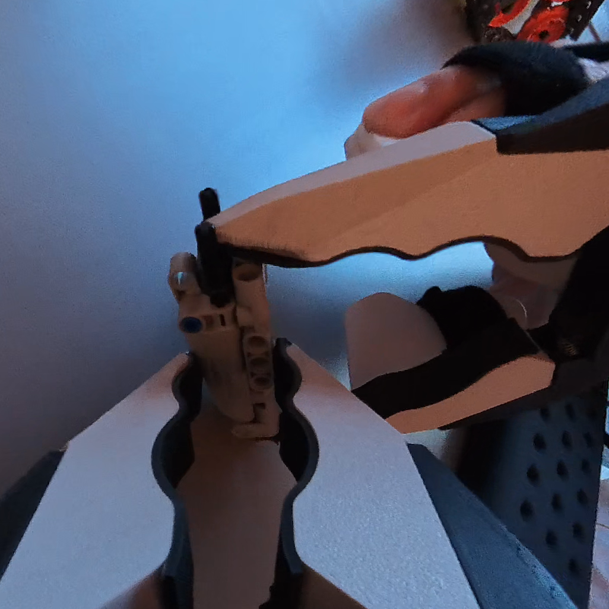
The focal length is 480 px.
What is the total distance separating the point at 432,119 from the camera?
0.480 feet

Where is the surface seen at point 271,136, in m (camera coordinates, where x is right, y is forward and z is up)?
(-0.018, 0.238, 0.073)

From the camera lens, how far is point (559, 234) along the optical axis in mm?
129

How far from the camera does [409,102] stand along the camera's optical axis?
0.477 ft

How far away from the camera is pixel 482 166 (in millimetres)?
111

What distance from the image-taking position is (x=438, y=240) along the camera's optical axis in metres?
0.119

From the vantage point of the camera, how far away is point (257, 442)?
0.549 ft

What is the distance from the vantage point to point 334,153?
0.879 feet

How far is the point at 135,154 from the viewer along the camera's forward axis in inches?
7.14

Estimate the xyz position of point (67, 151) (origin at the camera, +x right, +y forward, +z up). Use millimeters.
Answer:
(-80, 163, 49)

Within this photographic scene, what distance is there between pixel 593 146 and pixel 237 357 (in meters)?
0.090

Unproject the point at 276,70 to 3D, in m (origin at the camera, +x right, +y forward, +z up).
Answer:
(-0.017, 0.258, 0.108)

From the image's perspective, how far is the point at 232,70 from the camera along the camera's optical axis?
0.237 meters
